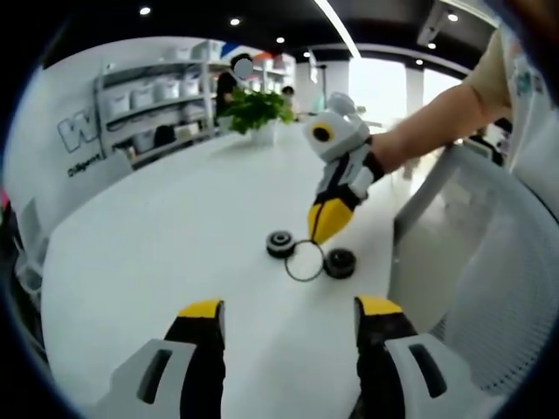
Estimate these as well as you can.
Query: If the camera's near clipping plane were pushed steadily outward, which of the small metal wheel located at (280, 243) or the potted plant located at (255, 113) would get clipped first?
A) the small metal wheel
B) the potted plant
Result: A) the small metal wheel
Query: If the small metal wheel located at (280, 243) were picked up and set down right beside the potted plant located at (255, 113), would it have moved mostly toward the camera or away from the camera?
A) toward the camera
B) away from the camera
Result: B) away from the camera
